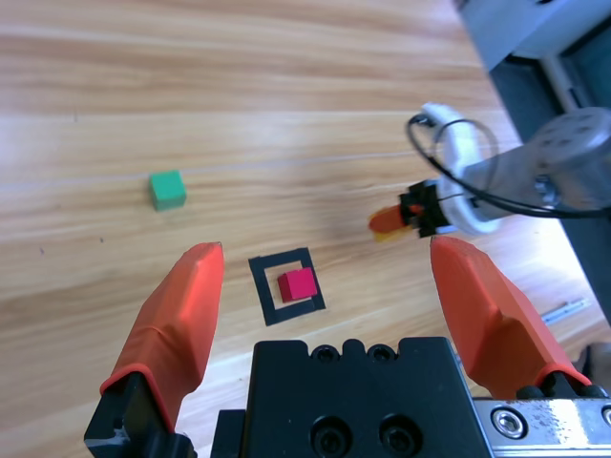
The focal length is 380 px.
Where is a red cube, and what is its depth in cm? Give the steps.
Location: (298, 283)
Edges: (280, 288), (314, 281)
Apparent size = √((314 − 280)² + (288 − 281)²) = 35 px
Physical size ≈ 5.2 cm
Distance = focal length × physical size / apparent size = 380 × 5.2 / 35 = 56.5 cm
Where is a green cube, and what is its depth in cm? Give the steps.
Location: (168, 189)
Edges: (164, 171), (170, 209)
Apparent size = √((170 − 164)² + (209 − 171)²) = 38 px
Physical size ≈ 5.3 cm
Distance = focal length × physical size / apparent size = 380 × 5.3 / 38 = 53.0 cm
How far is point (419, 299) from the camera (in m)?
0.664
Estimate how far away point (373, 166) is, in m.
0.726
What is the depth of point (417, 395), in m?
0.063
